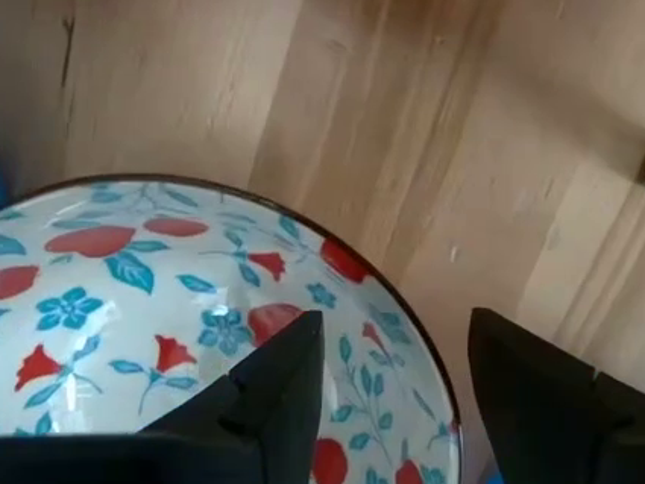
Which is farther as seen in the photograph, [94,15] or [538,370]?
[94,15]

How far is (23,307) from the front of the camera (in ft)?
0.38

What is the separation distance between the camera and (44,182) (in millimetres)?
144

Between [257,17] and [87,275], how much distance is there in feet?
0.26

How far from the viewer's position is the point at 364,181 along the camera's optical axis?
0.14 metres

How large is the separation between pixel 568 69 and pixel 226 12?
0.09 m

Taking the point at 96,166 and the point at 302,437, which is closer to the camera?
the point at 302,437

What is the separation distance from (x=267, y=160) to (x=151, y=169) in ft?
0.11

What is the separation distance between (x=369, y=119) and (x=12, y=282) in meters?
0.10

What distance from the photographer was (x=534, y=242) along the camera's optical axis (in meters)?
0.14

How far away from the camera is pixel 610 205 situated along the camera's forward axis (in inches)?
5.41

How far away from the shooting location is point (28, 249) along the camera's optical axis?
0.11 m

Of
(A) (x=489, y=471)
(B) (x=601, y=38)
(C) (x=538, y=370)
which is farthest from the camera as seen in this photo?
(A) (x=489, y=471)

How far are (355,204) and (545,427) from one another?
0.09m

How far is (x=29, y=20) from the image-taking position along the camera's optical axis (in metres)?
0.14

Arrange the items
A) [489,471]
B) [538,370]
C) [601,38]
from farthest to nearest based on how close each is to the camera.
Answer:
[489,471] → [601,38] → [538,370]

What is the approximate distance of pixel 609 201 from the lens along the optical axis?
0.14 metres

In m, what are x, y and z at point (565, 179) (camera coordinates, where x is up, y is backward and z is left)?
(0.018, -0.137, -0.070)

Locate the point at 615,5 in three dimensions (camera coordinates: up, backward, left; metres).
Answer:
(0.064, -0.127, -0.079)

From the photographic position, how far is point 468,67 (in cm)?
13.2

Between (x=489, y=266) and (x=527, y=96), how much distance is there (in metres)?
0.05

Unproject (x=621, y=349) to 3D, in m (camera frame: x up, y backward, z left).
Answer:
(-0.033, -0.145, -0.093)
